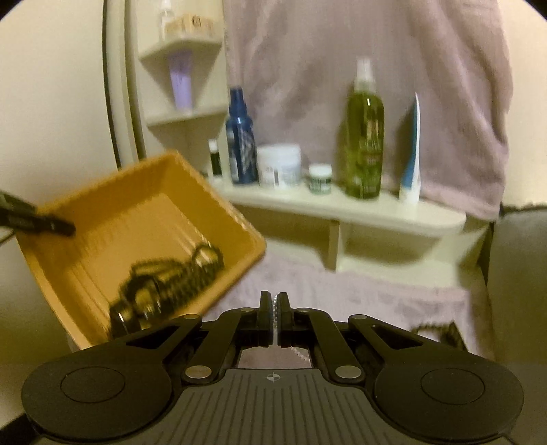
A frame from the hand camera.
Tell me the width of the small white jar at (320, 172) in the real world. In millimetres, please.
29 millimetres
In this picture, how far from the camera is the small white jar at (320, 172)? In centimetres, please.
32.8 centimetres
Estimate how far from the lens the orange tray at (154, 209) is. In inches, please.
14.2 inches
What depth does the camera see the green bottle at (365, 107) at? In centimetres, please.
25.7 centimetres
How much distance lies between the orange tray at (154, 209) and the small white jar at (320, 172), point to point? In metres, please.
0.248 metres
